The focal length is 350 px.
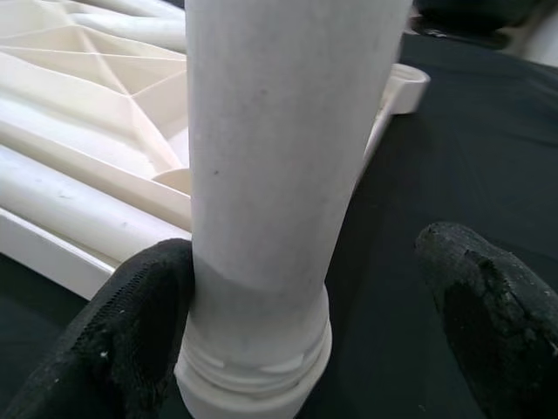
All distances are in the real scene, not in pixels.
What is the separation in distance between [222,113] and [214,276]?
0.127 feet

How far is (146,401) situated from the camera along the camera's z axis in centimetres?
6.7

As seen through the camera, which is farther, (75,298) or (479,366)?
(75,298)

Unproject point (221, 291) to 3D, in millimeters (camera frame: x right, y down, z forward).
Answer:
(-13, 20, 83)

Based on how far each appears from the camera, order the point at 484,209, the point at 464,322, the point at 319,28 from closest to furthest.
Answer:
the point at 319,28 → the point at 464,322 → the point at 484,209

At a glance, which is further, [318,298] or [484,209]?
[484,209]

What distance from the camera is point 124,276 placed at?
71 mm

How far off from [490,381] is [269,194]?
5.6cm

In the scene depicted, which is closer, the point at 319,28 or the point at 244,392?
the point at 319,28

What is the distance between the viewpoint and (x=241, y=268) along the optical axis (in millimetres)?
77

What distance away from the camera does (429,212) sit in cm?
22.8

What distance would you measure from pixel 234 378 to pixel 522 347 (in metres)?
0.066

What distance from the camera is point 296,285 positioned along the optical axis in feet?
0.263

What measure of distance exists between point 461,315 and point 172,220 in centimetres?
9.9

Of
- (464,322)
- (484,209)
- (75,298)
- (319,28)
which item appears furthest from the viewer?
(484,209)

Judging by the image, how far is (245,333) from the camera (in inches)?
3.39

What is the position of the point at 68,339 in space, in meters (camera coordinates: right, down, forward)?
(-0.035, 0.022, 0.058)

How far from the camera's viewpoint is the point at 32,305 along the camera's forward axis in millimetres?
138

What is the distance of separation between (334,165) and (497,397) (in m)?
0.053

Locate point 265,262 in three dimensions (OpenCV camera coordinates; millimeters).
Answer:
(-3, 12, 75)

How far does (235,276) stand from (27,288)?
113 mm

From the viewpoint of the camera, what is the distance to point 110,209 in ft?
0.410

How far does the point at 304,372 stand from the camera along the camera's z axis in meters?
0.098
